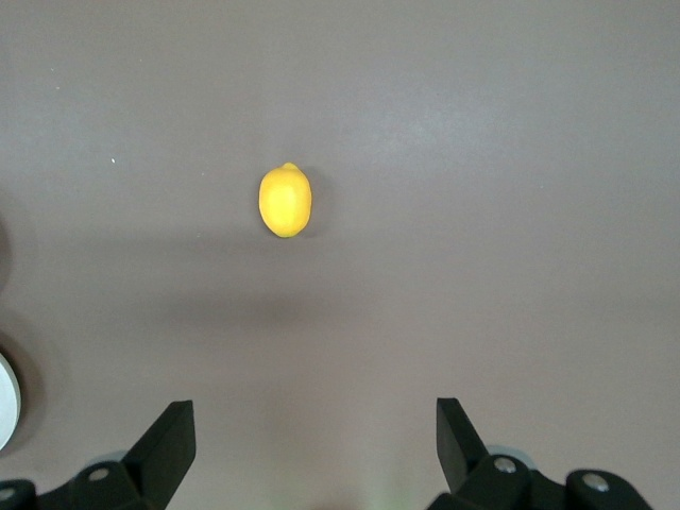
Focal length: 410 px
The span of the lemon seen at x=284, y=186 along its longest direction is 3.6in.
